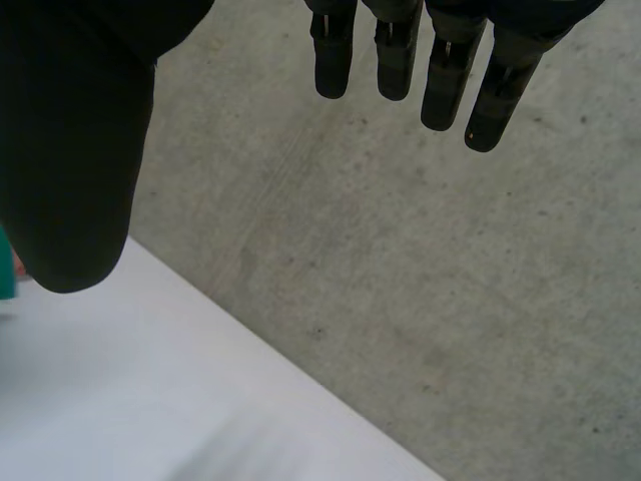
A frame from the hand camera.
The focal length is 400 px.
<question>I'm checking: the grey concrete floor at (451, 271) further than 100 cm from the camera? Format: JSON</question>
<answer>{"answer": false}</answer>
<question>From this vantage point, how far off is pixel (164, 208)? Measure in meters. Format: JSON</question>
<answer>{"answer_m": 0.776}</answer>
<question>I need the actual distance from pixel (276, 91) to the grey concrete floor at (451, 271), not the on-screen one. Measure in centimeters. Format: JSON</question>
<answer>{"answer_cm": 44.1}</answer>
